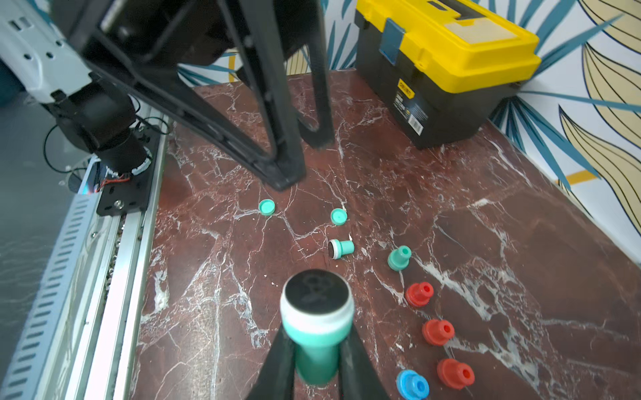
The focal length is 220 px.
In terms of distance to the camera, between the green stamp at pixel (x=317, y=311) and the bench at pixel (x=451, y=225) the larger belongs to the bench.
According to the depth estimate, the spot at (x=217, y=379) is 25.5 cm from the camera.
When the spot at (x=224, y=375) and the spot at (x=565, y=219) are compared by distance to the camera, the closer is the spot at (x=224, y=375).
